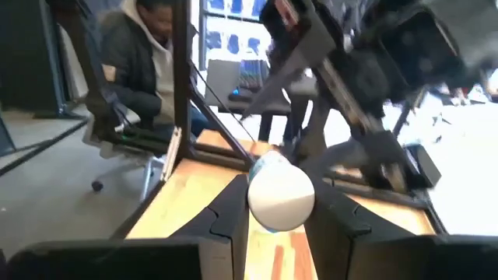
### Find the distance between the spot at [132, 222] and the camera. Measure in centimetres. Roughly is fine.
57

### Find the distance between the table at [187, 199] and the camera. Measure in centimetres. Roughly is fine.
65

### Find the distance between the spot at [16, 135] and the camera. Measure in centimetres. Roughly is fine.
209

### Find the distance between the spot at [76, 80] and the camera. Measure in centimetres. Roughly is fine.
262

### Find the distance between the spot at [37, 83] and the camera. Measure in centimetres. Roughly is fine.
231

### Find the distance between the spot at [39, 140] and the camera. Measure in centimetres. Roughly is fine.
206

